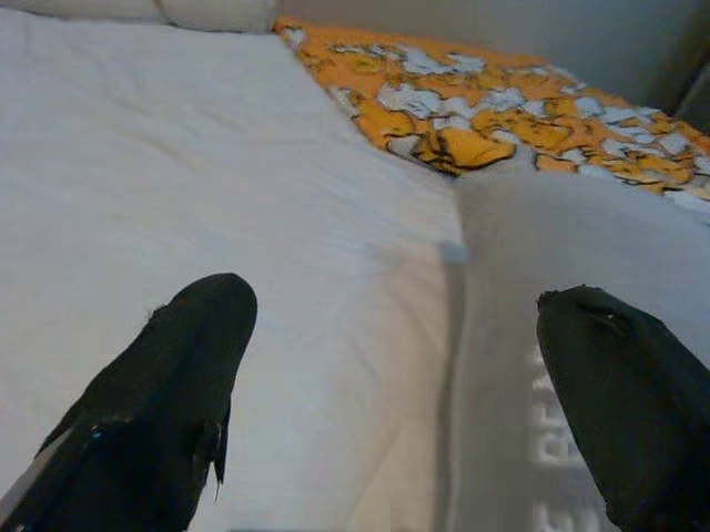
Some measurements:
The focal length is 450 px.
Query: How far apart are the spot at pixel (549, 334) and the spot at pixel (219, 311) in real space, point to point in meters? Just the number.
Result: 0.069
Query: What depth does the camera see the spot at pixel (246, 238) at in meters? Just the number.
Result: 0.433
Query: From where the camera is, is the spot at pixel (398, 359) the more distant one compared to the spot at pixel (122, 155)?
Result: no
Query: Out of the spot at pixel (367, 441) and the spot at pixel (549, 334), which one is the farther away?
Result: spot at pixel (367, 441)
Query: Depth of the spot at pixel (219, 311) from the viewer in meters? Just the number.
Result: 0.086
